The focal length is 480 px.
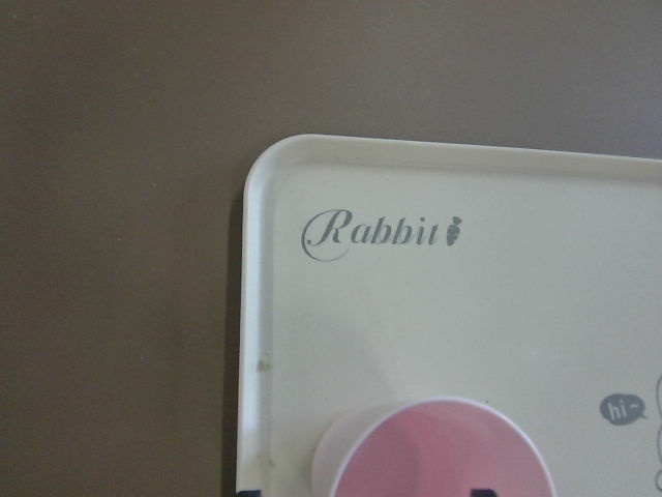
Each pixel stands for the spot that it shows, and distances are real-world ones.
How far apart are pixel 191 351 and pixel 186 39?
16.2 centimetres

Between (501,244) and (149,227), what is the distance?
0.184 metres

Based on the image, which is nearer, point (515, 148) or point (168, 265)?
point (168, 265)

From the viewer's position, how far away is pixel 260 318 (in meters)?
0.228

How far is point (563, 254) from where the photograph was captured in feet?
0.890

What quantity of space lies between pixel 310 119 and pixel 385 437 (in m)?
0.166

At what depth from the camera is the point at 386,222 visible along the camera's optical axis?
25.4cm

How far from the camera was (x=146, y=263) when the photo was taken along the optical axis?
0.226 m

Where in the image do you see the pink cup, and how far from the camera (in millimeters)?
(445, 457), 229 millimeters

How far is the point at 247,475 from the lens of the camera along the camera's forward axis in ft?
0.695

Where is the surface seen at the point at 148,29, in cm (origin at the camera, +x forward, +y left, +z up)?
(25.2, 9.6, 11.6)

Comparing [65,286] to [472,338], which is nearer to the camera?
[65,286]

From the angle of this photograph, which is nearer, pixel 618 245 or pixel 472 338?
pixel 472 338

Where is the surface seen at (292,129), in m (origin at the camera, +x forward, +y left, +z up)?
(0.256, 0.021, 0.065)

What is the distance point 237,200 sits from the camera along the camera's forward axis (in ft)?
0.792

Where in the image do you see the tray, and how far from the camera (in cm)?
(415, 310), 24.6 cm

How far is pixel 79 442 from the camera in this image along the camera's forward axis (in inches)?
8.02

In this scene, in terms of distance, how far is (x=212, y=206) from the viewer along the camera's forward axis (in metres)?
0.238

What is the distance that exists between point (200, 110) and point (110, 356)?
0.420ft
